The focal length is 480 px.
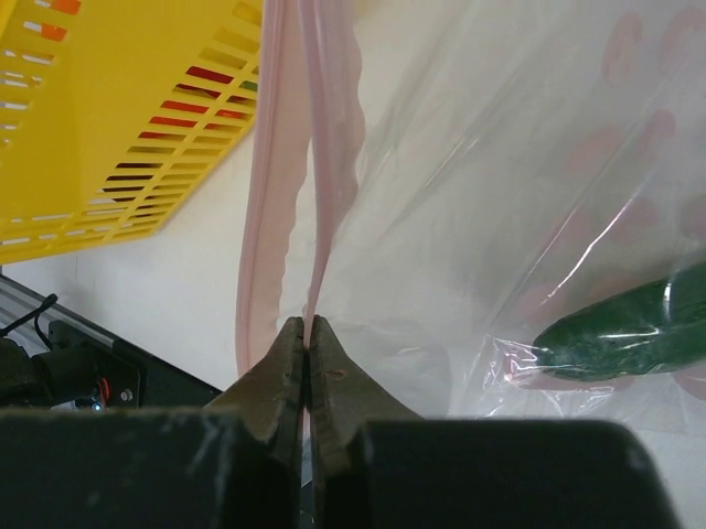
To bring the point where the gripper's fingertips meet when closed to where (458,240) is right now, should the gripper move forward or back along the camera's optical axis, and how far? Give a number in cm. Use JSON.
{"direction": "forward", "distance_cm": 17.3}

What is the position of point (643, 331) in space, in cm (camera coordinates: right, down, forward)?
(15.0, 3.5, 26.1)

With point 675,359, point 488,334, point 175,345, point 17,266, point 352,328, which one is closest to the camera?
point 675,359

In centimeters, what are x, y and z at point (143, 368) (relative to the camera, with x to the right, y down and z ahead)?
(-23.3, 11.4, 50.1)

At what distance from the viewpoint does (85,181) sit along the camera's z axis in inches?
12.38

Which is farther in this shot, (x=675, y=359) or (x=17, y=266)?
(x=17, y=266)

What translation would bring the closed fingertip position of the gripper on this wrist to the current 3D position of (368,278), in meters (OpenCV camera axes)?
(0.027, -0.007, 0.204)

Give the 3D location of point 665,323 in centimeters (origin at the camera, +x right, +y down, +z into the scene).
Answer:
(15.8, 3.0, 25.6)

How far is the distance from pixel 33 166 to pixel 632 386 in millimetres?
369

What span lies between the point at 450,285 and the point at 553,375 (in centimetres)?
8.2

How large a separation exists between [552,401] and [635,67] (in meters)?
0.192

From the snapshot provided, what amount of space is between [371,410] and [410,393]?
0.271 m

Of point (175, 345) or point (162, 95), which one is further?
point (175, 345)

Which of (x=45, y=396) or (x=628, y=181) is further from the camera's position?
(x=45, y=396)

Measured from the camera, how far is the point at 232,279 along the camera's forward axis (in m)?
0.423

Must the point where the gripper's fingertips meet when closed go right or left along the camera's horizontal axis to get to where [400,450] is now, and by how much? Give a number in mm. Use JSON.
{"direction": "right", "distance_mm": 21}

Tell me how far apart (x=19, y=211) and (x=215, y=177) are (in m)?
0.167

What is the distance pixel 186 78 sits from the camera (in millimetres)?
285

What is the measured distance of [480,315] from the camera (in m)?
0.318

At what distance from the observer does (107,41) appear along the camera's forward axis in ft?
0.734

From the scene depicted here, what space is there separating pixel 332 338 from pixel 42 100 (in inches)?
8.43

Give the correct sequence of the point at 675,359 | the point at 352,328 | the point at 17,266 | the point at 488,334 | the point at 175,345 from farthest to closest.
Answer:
the point at 17,266, the point at 175,345, the point at 352,328, the point at 488,334, the point at 675,359

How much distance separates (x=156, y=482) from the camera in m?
0.029

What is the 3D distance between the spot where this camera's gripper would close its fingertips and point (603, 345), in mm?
197

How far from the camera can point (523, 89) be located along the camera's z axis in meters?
0.292

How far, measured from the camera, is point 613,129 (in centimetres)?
27.2

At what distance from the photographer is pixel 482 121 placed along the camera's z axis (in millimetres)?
306
